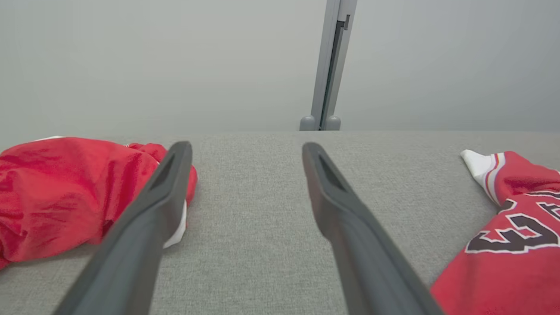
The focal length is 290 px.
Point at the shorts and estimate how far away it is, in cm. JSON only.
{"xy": [24, 198], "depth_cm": 24.8}
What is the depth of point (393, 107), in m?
0.803
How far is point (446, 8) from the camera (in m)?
0.672
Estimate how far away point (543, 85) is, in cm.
77.9
